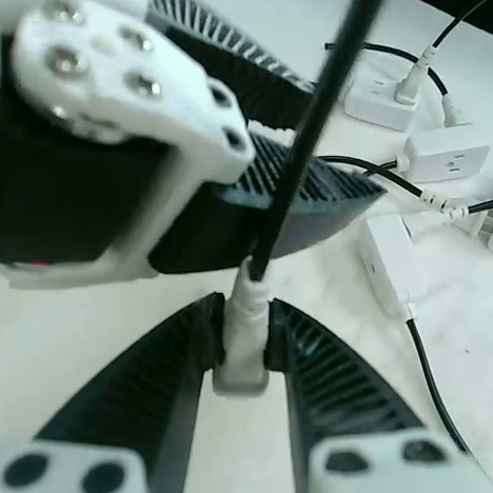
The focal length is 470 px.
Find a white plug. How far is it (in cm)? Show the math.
Pixel: (241, 358)
Endpoints: (223, 325), (267, 327)
Apparent size = √((267 − 223)² + (327 − 325)²) = 44 px
Real size ≈ 1.1 cm
Distance = focal length × real size ÷ apparent size = 470 × 1.1 ÷ 44 = 11.8 cm
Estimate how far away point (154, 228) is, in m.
0.085
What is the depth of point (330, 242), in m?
0.282
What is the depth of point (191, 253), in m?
0.091
